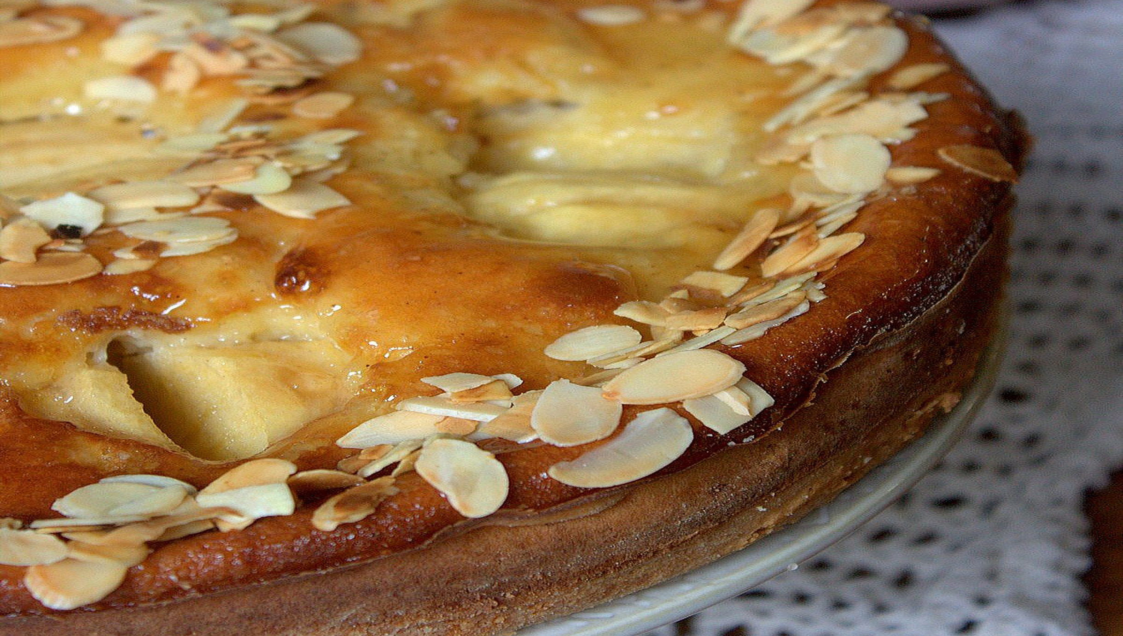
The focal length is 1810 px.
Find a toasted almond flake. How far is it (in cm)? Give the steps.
Location: (675, 378)
Endpoints: (604, 391), (743, 365)
Apparent span = sqrt((743 - 604)^2 + (391 - 365)^2) = 141 px
Actual span ≈ 2.0 cm
Depth = focal length * actual span / apparent span = 1810 * 2.0 / 141 = 25.7 cm
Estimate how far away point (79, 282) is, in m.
0.282
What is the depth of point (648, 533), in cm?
25.1
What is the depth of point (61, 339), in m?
0.276
